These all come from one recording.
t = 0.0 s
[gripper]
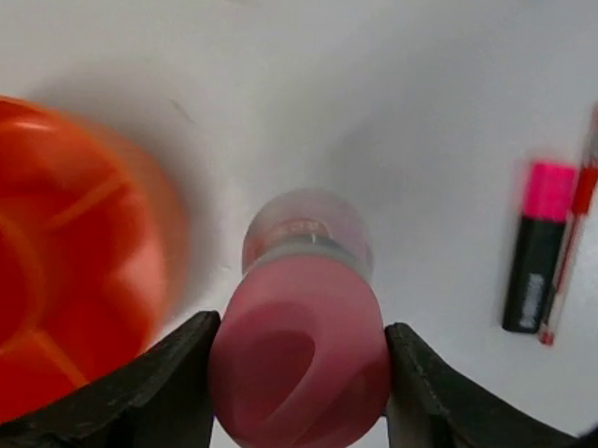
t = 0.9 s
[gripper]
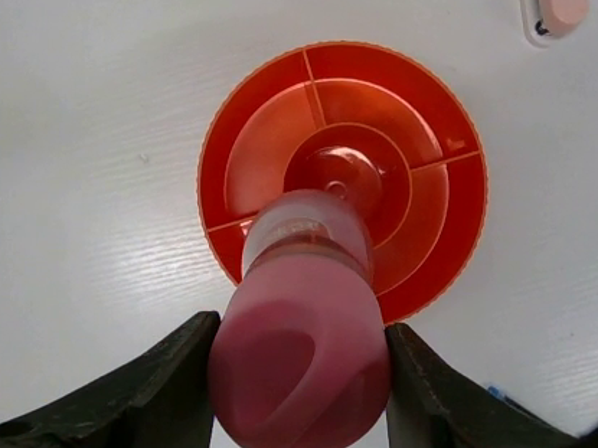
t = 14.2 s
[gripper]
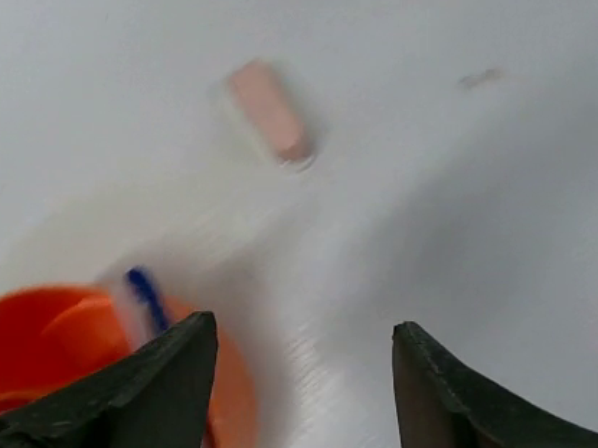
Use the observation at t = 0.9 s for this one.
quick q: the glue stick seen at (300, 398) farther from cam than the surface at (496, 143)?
No.
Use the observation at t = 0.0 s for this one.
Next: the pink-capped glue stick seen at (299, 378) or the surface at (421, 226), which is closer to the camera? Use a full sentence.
Between the surface at (421, 226) and the pink-capped glue stick seen at (299, 378), the nearer to the camera turns out to be the pink-capped glue stick seen at (299, 378).
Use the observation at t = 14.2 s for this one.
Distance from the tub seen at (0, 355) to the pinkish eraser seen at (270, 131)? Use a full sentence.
The real-world distance between the pinkish eraser seen at (270, 131) and the tub seen at (0, 355) is approximately 17.2cm.
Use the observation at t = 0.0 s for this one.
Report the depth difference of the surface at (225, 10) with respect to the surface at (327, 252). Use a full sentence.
The depth gap between the surface at (327, 252) and the farther surface at (225, 10) is 17.6cm.
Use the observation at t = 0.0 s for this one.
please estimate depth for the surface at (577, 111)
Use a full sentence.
The depth of the surface at (577, 111) is 33.6cm.
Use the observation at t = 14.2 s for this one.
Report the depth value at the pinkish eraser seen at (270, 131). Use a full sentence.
The distance from the camera to the pinkish eraser seen at (270, 131) comes out to 30.6cm.
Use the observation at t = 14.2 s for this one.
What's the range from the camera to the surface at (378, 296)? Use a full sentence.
Measured from the camera, the surface at (378, 296) is 32.2cm away.
